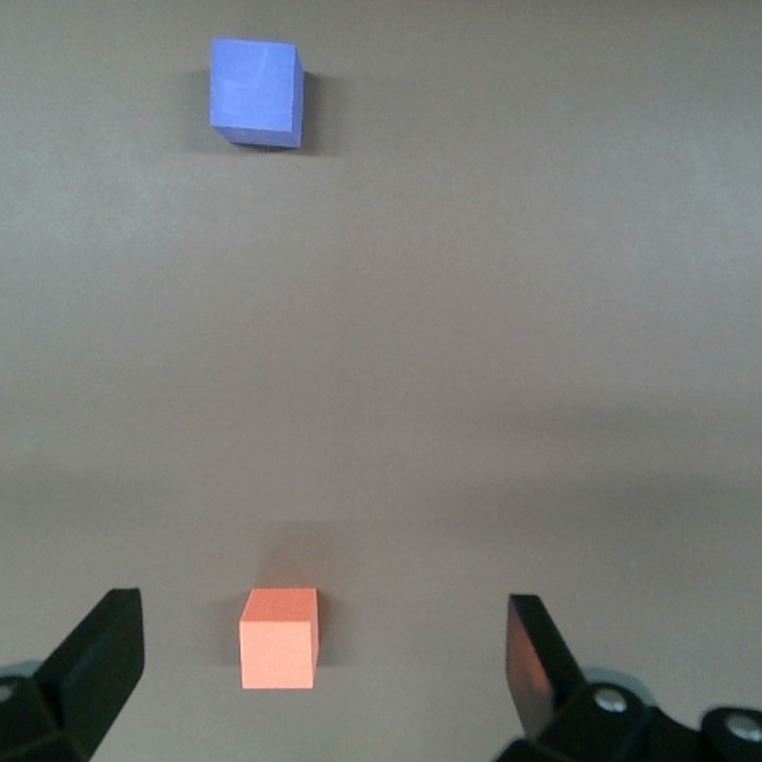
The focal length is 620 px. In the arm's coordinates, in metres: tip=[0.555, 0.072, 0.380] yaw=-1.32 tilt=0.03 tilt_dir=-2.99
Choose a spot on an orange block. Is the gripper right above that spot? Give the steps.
Orange block: at (279, 616)
Going straight down, the gripper lands at: (356, 383)
Gap right in the picture ≈ -0.068 m
Gap up in the picture ≈ -0.196 m
Picture right, in the arm's axes = (cos(yaw), sin(yaw)) = (cos(-1.32), sin(-1.32)) = (0.248, -0.969)
Picture up, in the arm's axes = (-sin(yaw), cos(yaw)) = (0.969, 0.248)
Move = gap right * picture right + gap up * picture up = -0.068 * (0.248, -0.969) + (-0.196) * (0.969, 0.248) = (-0.207, 0.017) m
Goal = tip + move = (0.555, 0.072) + (-0.207, 0.017) = (0.348, 0.089) m
Length of the move = sqrt((-0.207)^2 + 0.017^2) = 0.208 m
Lined up (within 0.02 m)? 0.208 >= 0.02, so no
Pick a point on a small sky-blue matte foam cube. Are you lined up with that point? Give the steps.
Small sky-blue matte foam cube: at (255, 76)
Going straight down, the gripper lands at: (356, 383)
Gap right in the picture ≈ -0.069 m
Gap up in the picture ≈ 0.235 m
Picture right, in the arm's axes = (cos(yaw), sin(yaw)) = (cos(-1.32), sin(-1.32)) = (0.248, -0.969)
Picture up, in the arm's axes = (-sin(yaw), cos(yaw)) = (0.969, 0.248)
Move = gap right * picture right + gap up * picture up = -0.069 * (0.248, -0.969) + 0.235 * (0.969, 0.248) = (0.211, 0.125) m
Goal = tip + move = (0.555, 0.072) + (0.211, 0.125) = (0.766, 0.197) m
Length of the move = sqrt(0.211^2 + 0.125^2) = 0.245 m
Lined up (within 0.02 m)? 0.245 >= 0.02, so no
